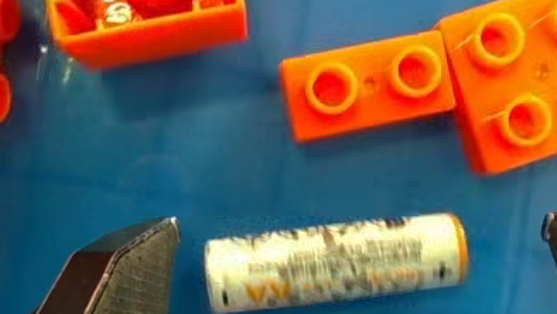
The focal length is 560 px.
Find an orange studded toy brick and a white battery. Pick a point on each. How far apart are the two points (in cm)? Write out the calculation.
Orange studded toy brick: at (539, 77), depth ≈ 10.7 cm
White battery: at (331, 263), depth ≈ 10.6 cm
Offset across the image ≈ 5.4 cm
Depth offset = 10.7 − 10.6 = 0.1 cm
Straight-line distance = √(offset across the image² + depth offset²) = √(5.4² + 0.1²) = 5.4 cm
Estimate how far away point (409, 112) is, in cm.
10.6
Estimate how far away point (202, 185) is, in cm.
11.2
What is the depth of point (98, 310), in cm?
6.7
